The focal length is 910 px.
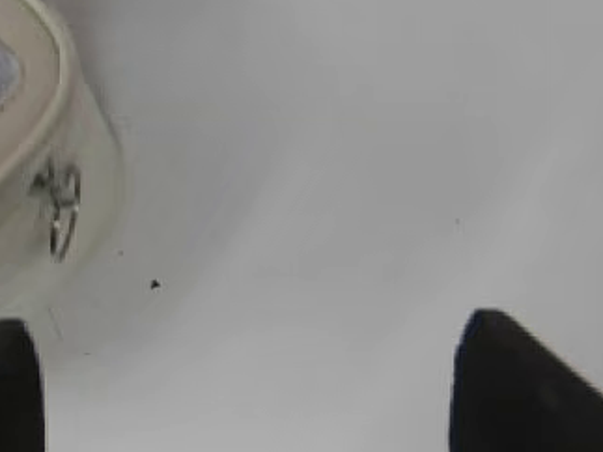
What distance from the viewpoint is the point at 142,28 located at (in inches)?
15.11

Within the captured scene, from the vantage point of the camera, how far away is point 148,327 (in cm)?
36.2

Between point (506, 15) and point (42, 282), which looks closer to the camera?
point (42, 282)

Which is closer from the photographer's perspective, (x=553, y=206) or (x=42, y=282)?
(x=42, y=282)

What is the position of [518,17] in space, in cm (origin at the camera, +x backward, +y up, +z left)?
(-40.1, 9.1, -9.4)

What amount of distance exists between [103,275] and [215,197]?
0.055 metres

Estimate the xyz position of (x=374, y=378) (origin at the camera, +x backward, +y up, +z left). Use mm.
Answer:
(-367, -60, -29)

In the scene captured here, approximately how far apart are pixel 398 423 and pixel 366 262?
0.064 m

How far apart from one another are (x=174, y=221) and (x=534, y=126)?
157mm

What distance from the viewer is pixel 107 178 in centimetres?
34.6

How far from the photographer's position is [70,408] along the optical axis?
354mm

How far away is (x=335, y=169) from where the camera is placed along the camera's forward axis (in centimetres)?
38.1

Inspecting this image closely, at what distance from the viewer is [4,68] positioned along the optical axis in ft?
0.732

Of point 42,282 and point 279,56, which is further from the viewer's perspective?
point 279,56

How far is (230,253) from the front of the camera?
37.0 cm

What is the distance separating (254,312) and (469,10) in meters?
0.161

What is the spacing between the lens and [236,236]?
372 millimetres

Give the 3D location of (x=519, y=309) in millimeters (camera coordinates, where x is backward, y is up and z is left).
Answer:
(-378, -34, -88)

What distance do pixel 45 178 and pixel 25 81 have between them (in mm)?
32

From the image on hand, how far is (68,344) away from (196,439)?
0.063m

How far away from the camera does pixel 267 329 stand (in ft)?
1.202
